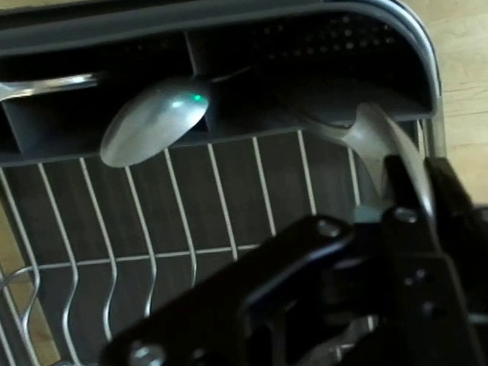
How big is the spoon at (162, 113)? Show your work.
True size: about 5.6 cm
Opposite edges: (101, 159), (206, 81)
Size in the image = sqrt((206 - 101)^2 + (159 - 81)^2) = 131 px
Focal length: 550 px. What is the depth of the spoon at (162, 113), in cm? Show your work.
Distance = focal length * true size / size in the image = 550 * 5.6 / 131 = 23.5 cm
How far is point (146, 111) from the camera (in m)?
0.233
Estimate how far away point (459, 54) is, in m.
0.381
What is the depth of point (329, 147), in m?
0.361
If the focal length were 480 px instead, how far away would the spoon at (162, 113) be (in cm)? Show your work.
Distance = focal length * true size / size in the image = 480 * 5.6 / 131 = 20.5 cm
